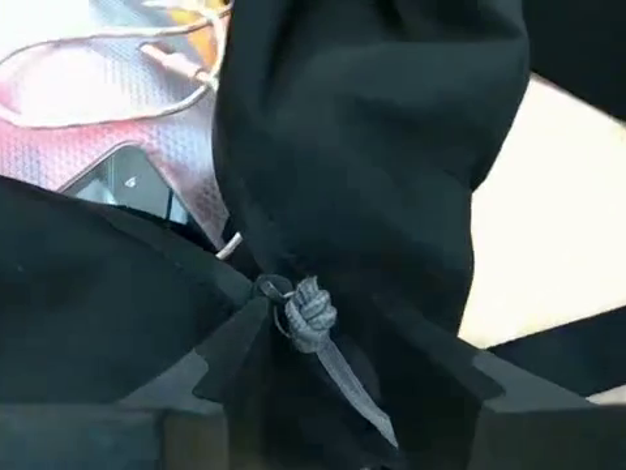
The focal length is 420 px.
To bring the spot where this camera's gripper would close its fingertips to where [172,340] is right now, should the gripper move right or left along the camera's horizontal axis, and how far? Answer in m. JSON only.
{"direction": "left", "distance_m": 0.046}

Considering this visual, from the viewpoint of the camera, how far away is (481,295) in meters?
0.18

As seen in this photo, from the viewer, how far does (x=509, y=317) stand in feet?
0.59

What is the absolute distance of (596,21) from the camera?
19.1 centimetres

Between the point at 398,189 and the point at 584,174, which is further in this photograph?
the point at 584,174

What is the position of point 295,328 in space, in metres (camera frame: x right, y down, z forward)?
(-0.005, 0.025, 0.113)

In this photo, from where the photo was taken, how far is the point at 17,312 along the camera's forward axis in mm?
129

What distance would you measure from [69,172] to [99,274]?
5.7 cm

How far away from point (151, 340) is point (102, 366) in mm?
17

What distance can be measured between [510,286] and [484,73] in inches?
3.64

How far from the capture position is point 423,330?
0.278 feet

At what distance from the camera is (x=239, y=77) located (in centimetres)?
12.5

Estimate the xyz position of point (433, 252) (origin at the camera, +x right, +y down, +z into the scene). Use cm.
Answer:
(3.4, 0.5, 12.4)

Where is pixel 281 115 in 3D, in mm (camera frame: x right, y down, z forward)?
(-10, -35, 124)

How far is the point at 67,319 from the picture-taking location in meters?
0.13

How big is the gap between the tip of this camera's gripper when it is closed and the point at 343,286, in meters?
0.02

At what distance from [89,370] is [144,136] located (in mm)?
95

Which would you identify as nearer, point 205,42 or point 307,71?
point 307,71

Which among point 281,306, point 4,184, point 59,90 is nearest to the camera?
point 281,306

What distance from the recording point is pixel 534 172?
0.20 meters

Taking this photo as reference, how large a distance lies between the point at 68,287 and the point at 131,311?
0.02 m

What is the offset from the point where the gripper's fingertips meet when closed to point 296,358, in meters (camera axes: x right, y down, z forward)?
(-0.006, 0.016, 0.010)

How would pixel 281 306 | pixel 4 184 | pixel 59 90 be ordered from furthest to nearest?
pixel 59 90
pixel 4 184
pixel 281 306

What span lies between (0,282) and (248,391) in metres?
0.11

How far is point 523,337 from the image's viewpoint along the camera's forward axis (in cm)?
17.2

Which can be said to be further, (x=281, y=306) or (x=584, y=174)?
(x=584, y=174)

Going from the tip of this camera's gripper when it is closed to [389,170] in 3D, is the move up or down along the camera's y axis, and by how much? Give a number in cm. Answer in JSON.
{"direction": "up", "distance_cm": 3.8}
